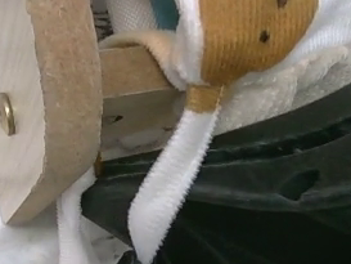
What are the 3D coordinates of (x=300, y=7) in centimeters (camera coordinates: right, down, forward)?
(2.9, -2.9, 12.4)

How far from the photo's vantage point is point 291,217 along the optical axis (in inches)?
4.41

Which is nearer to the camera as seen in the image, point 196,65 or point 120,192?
point 196,65

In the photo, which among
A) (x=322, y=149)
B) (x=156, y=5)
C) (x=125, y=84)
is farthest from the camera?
(x=156, y=5)

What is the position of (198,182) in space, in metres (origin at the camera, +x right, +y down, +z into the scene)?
(0.006, 0.013, 0.125)

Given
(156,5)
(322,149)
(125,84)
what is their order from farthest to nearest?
(156,5)
(125,84)
(322,149)

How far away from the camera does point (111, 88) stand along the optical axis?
12.6cm

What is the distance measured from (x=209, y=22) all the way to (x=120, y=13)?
4.3cm

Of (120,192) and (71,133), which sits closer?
(71,133)

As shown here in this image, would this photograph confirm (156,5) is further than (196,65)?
Yes

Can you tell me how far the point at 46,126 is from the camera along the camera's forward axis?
0.11 meters

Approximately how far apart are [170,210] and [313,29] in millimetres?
58

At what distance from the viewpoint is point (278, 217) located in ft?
0.38

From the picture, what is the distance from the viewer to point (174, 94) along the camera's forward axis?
136mm

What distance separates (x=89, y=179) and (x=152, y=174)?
33mm

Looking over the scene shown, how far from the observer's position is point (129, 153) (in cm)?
16.7

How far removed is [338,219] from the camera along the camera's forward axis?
0.323ft

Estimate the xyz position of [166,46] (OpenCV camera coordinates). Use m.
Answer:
(-0.002, -0.021, 0.129)

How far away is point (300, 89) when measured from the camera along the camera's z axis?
142 mm

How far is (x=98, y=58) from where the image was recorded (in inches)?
4.22
